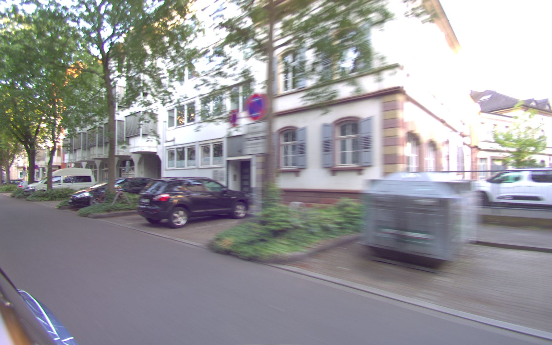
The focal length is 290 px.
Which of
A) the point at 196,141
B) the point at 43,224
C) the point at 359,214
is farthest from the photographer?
the point at 196,141

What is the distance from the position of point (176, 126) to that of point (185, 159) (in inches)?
103

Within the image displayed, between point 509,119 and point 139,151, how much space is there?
37.9 metres

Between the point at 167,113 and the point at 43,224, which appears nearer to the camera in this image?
the point at 43,224

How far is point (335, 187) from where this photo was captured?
11.7m

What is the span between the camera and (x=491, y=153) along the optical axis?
30.2m

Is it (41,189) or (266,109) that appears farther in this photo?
(41,189)

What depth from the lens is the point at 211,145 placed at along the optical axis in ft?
57.5

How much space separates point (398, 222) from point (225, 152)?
13.6m

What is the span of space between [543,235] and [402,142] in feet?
14.8

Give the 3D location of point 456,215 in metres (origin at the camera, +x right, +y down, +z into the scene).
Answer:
(2.85, 0.66, 4.42)

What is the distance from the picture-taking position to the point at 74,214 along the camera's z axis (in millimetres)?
13026

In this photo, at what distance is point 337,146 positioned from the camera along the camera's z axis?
11.8 meters

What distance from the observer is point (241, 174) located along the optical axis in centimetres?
1709

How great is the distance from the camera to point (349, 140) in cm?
1151

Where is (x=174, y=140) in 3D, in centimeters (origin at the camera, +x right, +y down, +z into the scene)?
(-683, -212, 2013)

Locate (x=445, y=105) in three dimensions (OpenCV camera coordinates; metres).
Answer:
(9.45, -3.49, 15.58)

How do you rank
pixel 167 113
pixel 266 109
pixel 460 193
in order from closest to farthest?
pixel 460 193 → pixel 266 109 → pixel 167 113

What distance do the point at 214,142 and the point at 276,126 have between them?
5.01 meters

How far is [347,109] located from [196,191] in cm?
657

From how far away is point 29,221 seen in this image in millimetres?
10583

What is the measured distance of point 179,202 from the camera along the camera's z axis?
9033 millimetres
